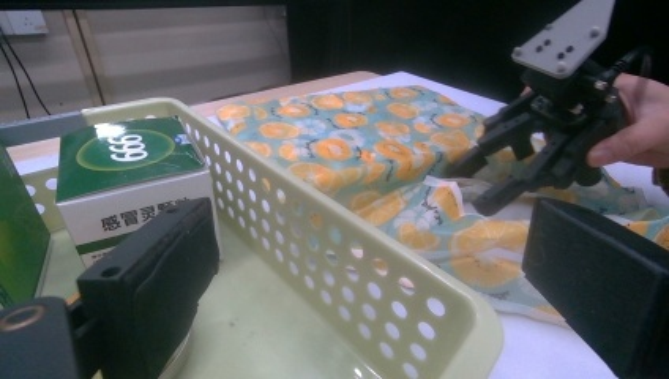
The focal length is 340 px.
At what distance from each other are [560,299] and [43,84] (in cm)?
161.4

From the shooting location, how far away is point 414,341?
0.512 ft

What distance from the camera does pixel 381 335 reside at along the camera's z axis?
0.565 feet

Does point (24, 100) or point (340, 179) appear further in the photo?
point (24, 100)

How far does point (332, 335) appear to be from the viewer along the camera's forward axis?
201 mm

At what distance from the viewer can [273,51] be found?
5.783 ft

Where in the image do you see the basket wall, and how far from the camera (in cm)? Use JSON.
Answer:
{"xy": [316, 229], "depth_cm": 18.6}

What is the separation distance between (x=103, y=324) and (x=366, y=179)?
9.54 inches

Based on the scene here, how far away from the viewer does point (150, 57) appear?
1.400 m

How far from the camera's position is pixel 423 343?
15.2 centimetres

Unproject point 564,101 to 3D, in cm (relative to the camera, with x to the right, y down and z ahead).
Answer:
(16.9, -6.5, 25.0)

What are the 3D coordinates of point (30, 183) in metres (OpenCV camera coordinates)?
(-0.213, -0.004, 0.238)

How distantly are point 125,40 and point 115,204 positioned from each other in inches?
57.22

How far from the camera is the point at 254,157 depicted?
0.211 meters

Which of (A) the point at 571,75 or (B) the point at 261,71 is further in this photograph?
(B) the point at 261,71

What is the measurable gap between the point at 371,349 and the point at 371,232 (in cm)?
6.9

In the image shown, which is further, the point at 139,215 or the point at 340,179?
the point at 340,179

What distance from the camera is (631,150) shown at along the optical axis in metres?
0.244
